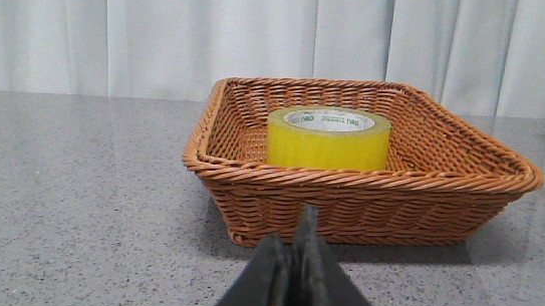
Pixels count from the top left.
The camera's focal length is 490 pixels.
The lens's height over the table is 6.7in.
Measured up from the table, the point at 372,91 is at 2.3in.
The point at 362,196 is 2.1in above the table.
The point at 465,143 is 2.2in above the table.
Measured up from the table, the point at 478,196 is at 2.2in.
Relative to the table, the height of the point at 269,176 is 2.6in.
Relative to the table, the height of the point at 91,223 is 0.0in.
